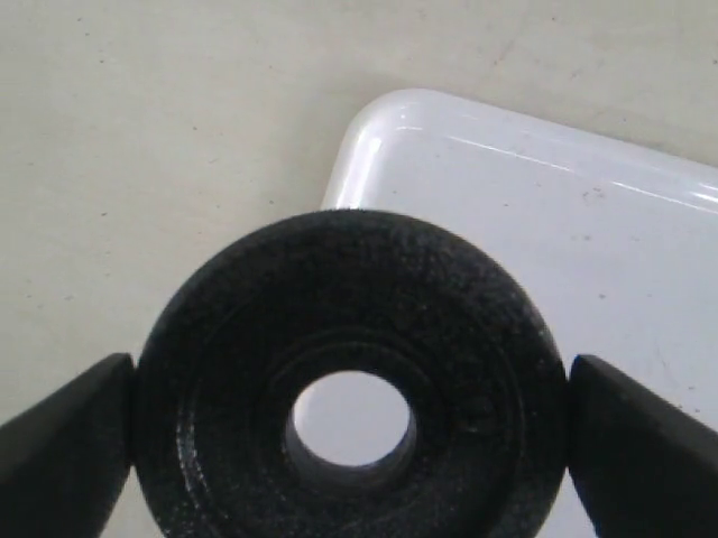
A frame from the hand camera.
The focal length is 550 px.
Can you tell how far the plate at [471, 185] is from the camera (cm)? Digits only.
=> 23.7
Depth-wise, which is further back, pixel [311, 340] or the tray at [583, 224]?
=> tray at [583, 224]
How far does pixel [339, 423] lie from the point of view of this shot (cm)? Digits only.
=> 24.7
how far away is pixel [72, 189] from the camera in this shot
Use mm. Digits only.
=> 277
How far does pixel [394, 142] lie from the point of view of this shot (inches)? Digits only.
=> 9.5
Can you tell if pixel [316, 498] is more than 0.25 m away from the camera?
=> no
